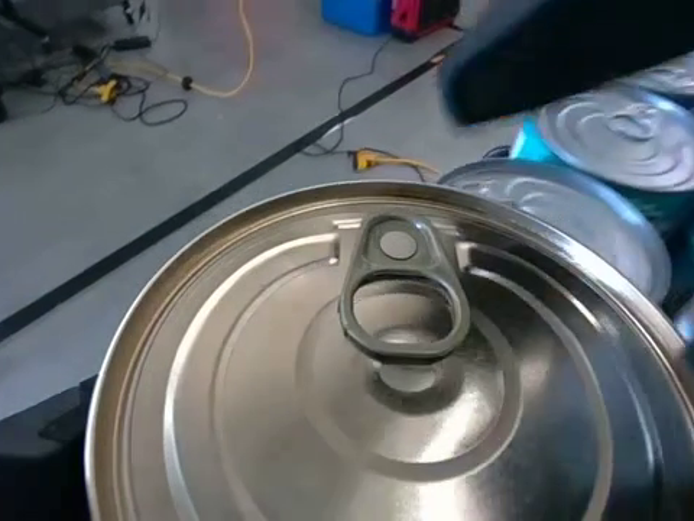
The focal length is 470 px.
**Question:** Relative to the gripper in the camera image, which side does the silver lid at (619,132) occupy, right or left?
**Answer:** Right

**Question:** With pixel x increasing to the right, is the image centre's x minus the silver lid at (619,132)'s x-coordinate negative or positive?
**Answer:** Negative

